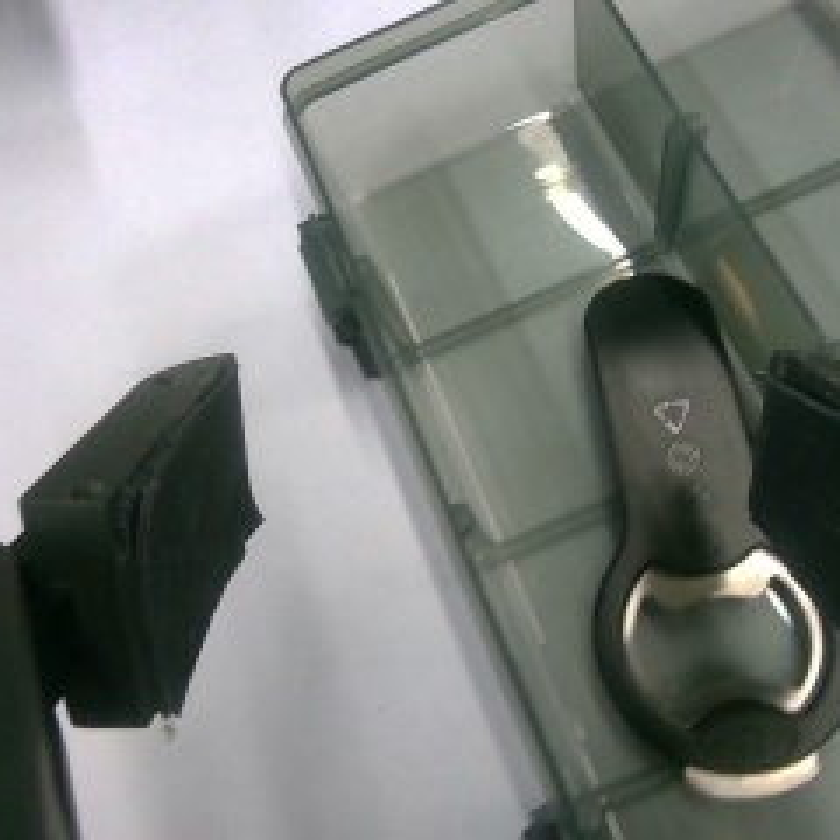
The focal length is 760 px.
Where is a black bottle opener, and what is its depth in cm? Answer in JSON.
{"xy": [691, 558], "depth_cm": 14.2}
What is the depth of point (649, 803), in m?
0.14
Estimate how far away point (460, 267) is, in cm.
17.8
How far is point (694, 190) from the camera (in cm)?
14.2
